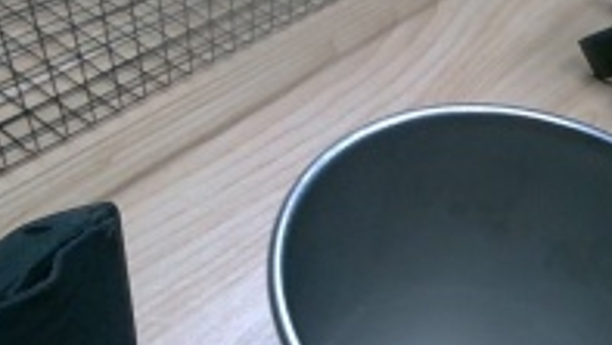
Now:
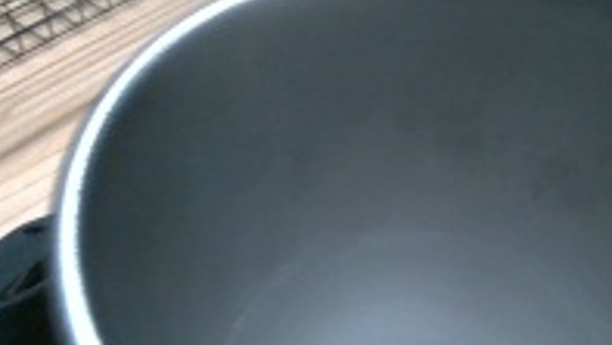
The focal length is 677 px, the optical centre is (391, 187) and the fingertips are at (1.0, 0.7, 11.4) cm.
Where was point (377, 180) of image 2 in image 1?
[428, 245]
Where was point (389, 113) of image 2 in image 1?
[445, 203]
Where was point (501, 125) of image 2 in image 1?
[519, 212]
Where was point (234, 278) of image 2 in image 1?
[329, 310]
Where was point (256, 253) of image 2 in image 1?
[344, 293]
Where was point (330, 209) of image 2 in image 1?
[394, 264]
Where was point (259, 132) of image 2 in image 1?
[356, 212]
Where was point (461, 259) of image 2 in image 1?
[484, 304]
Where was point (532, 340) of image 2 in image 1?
out of view
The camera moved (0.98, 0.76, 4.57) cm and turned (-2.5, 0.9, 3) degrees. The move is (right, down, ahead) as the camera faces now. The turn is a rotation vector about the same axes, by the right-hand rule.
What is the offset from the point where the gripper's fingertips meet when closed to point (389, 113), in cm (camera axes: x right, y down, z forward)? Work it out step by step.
Match in image 1: (445, 203)
Lens distortion: small
With the camera's turn undone = (445, 203) rotated by (2.5, -0.9, -3) degrees = (434, 171)
Shift in y = 171 - 113 = 58 px
Pixels from centre = 171 - 187 = -16 px
Depth = (focal length * move down - pixels from centre * move ahead) / shift = (677 * 0.76 - (-16) * 4.57) / 58 = (514.52 - (-73.12)) / 58 = 587.64 / 58 = 10.1 cm
Right of the camera = (x - centre x) * depth / focal length = (389 - 391) * 10.1 / 677 = 0.0 cm
Down from the camera = (y - centre y) * depth / focal length = (113 - 187) * 10.1 / 677 = -1.1 cm
Offset = (right, down, depth) - fingertips = (0.0, -1.1, 10.1) - (1.0, 0.7, 11.4) = (-1.0, -1.8, -1.3) cm
Between the fingers? no
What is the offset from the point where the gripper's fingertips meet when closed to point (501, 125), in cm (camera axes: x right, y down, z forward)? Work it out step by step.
Match in image 1: (519, 212)
Lens distortion: small
With the camera's turn undone = (519, 212) rotated by (2.5, -0.9, -3) degrees = (508, 176)
Shift in y = 176 - 125 = 51 px
Pixels from centre = 176 - 187 = -11 px
Depth = (focal length * move down - pixels from centre * move ahead) / shift = (677 * 0.76 - (-11) * 4.57) / 51 = (514.52 - (-50.27)) / 51 = 564.79 / 51 = 11.1 cm
Right of the camera = (x - centre x) * depth / focal length = (501 - 391) * 11.1 / 677 = 1.8 cm
Down from the camera = (y - centre y) * depth / focal length = (125 - 187) * 11.1 / 677 = -1.0 cm
Offset = (right, down, depth) - fingertips = (1.8, -1.0, 11.1) - (1.0, 0.7, 11.4) = (0.8, -1.7, -0.3) cm
Between the fingers? maybe
